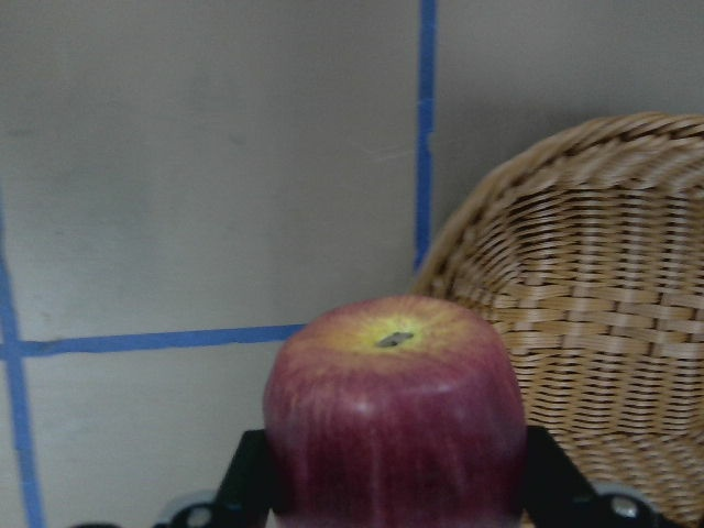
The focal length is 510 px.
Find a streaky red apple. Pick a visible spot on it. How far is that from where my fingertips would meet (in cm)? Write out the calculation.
Where the fingertips would meet: pixel (391, 448), depth ≈ 16.0 cm
Streaky red apple: pixel (394, 420), depth ≈ 12.9 cm
Ahead = object depth - fingertip depth = 12.9 - 16.0 = -3.1 cm
Right of the fingertips ≈ -0.2 cm
Down from the fingertips ≈ -1.8 cm
Total distance = √(ahead² + right² + down²) = √((-3.1)² + (-0.2)² + (-1.8)²) = 3.6 cm
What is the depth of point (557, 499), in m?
0.116
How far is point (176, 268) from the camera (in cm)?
28.8
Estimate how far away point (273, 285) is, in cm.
29.8
